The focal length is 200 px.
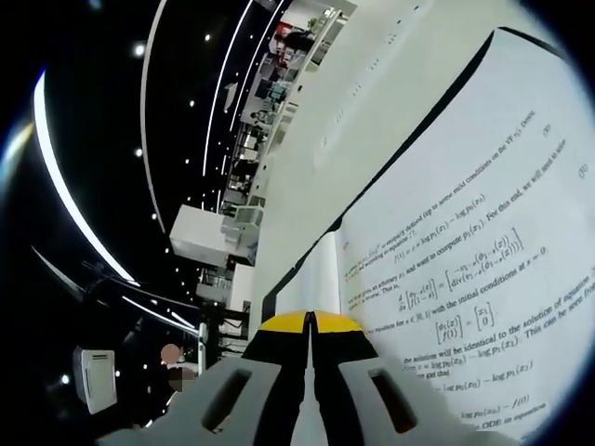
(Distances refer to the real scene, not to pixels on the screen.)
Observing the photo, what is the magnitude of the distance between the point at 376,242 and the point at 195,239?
4.524 m

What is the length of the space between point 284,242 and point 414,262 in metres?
0.268

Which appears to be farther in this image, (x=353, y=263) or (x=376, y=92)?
(x=376, y=92)

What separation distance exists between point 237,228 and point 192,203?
7.245 feet

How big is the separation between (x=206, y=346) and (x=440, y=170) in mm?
561

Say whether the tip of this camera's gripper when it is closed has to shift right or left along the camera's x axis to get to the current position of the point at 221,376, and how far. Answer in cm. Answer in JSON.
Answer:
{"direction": "left", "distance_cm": 3.1}

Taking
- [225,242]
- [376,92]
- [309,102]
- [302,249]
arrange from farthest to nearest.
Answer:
[225,242] > [309,102] > [302,249] > [376,92]

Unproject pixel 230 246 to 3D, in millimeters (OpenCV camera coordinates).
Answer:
(-1646, 426, 4064)

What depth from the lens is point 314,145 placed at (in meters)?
0.310

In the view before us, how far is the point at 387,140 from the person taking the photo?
0.125 meters

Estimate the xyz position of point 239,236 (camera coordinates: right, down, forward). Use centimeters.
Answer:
(-129.3, 18.1, 369.7)

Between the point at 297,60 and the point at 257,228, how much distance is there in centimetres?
344.2

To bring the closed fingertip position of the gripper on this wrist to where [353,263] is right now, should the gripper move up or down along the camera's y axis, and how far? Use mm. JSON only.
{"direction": "up", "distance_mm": 40}

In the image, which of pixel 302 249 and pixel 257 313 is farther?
pixel 257 313

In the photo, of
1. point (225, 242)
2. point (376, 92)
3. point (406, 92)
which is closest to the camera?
point (406, 92)

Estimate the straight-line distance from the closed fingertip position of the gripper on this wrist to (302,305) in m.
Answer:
0.052

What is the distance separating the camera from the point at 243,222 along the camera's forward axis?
3315 mm

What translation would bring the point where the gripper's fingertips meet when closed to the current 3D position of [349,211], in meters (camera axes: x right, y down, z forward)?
(0.026, -0.073, 0.009)

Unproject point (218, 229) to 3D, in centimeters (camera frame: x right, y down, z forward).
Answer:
(-199.0, 4.1, 416.6)

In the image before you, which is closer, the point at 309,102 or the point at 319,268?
the point at 319,268

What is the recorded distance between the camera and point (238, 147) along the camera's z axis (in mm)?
5090

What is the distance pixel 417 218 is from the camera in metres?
0.075

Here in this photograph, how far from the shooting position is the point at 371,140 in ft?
0.481

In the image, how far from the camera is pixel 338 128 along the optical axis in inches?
8.75

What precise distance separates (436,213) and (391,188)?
0.034 meters

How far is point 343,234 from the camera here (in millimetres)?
134

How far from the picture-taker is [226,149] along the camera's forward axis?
5.048 metres
